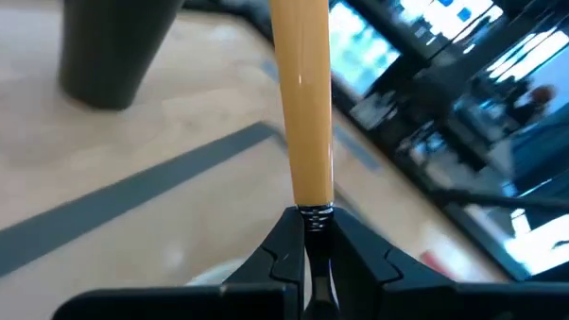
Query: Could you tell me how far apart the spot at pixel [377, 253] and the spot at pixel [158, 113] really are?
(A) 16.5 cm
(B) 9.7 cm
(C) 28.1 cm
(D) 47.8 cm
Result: C
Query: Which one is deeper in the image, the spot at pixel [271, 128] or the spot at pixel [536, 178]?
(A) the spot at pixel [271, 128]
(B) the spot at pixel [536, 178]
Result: B
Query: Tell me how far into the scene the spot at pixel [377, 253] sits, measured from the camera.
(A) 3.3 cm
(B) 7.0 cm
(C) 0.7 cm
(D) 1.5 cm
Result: B
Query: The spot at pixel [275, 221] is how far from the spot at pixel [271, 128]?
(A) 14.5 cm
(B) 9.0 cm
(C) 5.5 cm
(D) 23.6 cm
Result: A
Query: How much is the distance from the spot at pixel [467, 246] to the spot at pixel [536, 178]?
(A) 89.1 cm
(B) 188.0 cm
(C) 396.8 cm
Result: C
